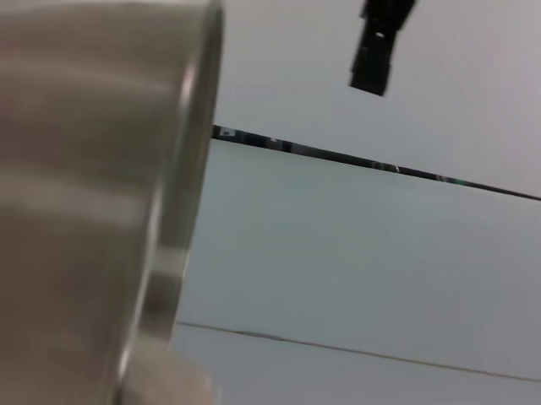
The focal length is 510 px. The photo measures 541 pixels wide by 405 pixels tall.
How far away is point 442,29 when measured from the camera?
75.1cm

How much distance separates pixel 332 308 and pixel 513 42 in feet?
1.573

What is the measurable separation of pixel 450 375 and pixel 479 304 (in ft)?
0.460

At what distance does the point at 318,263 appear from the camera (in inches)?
26.61

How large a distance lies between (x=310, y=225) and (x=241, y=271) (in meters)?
0.148

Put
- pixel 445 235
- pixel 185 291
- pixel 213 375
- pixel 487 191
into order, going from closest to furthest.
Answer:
1. pixel 213 375
2. pixel 185 291
3. pixel 445 235
4. pixel 487 191

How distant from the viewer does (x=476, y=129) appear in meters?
0.854

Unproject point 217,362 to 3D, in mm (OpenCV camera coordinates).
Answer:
(-60, 163, 526)

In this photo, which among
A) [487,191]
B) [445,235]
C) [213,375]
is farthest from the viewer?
[487,191]

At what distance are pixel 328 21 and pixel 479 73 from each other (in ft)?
0.814

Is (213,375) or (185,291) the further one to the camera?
(185,291)

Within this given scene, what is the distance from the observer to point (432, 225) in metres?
0.801

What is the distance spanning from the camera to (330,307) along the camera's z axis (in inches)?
24.35

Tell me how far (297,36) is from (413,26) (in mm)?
168

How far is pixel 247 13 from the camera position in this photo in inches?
29.48

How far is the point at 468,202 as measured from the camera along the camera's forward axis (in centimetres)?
87.7

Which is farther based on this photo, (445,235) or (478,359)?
(445,235)

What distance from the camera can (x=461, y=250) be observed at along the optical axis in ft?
2.516

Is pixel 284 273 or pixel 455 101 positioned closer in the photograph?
pixel 284 273

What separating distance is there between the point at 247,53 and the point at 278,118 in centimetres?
12.2

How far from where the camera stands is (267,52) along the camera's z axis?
30.90 inches

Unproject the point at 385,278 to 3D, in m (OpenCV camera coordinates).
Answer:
(0.146, 0.099, 0.681)

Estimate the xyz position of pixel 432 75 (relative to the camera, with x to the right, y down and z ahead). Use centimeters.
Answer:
(24.1, -19.9, 79.6)
